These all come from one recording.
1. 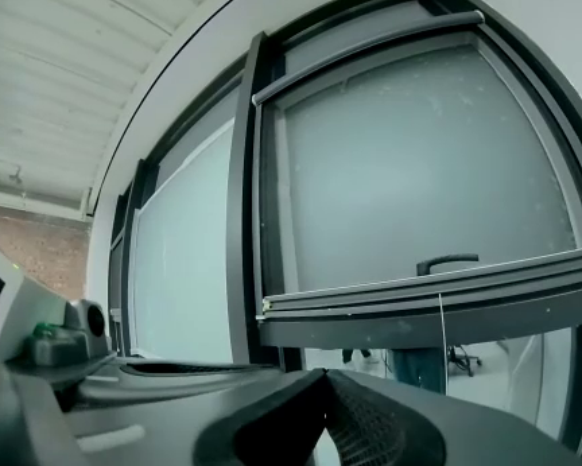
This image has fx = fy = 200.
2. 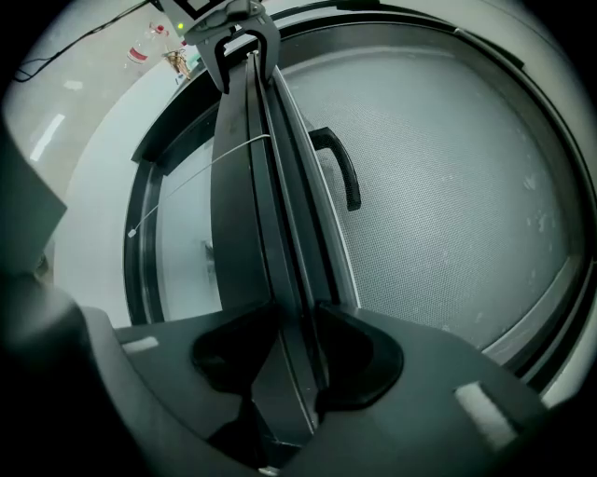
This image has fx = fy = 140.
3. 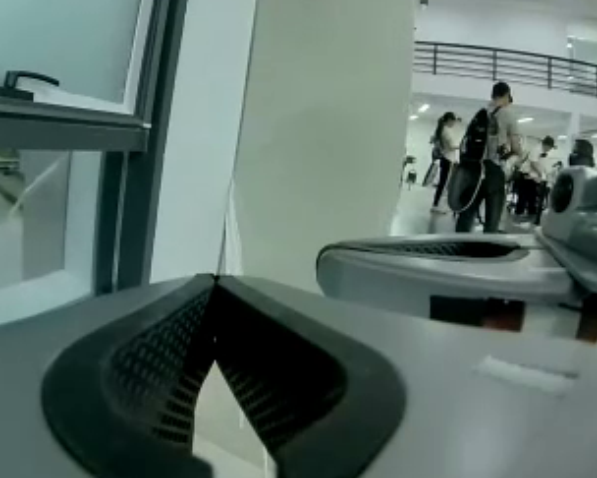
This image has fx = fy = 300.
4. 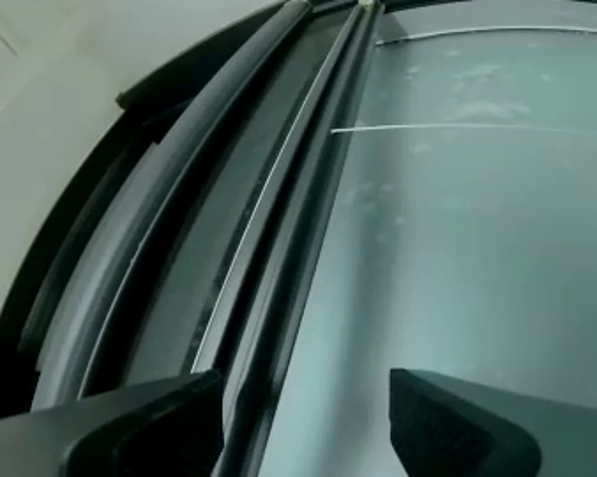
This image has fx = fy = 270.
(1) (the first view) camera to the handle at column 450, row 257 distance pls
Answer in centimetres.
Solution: 36.4
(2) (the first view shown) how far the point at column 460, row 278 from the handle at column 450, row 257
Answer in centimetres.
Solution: 8.0
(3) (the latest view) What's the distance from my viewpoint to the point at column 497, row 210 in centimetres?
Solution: 19.0
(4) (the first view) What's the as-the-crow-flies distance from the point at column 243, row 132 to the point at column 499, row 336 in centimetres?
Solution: 95.1
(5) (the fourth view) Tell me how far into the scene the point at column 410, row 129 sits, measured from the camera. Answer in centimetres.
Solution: 27.6
